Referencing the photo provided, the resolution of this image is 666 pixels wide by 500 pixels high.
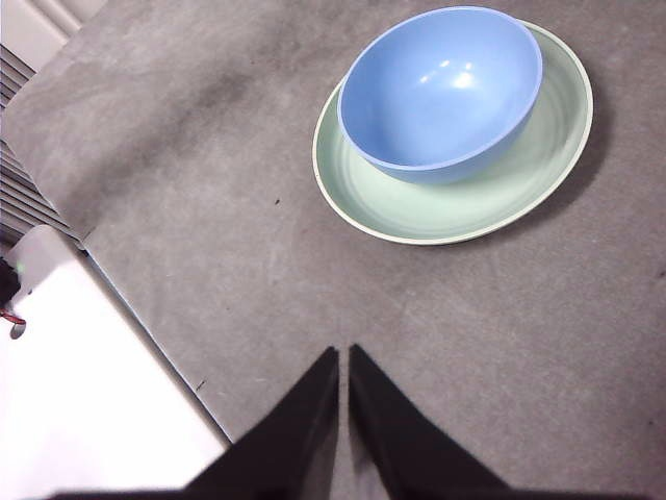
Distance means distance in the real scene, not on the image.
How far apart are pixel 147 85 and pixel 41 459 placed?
392 mm

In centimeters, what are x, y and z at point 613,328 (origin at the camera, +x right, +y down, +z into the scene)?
(15.4, 4.5, 26.8)

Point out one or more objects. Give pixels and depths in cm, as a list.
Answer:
- green plate (519, 182): 31.9 cm
- desk (230, 219): 40.9 cm
- blue bowl (439, 92): 36.7 cm

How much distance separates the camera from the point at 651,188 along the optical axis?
0.960 feet

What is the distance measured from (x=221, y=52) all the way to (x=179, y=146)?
0.404 ft

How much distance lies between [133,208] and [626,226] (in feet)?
1.361

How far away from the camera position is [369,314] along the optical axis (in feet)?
1.068

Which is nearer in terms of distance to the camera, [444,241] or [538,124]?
[444,241]

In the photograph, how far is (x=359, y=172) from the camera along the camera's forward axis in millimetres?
372

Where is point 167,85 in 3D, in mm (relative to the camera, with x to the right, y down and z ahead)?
(-194, -181, 525)

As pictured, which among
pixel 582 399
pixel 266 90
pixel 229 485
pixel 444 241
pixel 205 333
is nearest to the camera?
pixel 229 485

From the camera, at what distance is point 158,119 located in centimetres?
50.6

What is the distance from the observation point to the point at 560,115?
32.1cm

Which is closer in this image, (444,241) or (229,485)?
(229,485)

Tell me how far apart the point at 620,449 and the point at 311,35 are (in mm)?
429

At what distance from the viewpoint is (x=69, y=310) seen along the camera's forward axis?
1.416ft

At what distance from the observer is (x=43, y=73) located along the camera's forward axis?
0.648m

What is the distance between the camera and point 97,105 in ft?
1.839
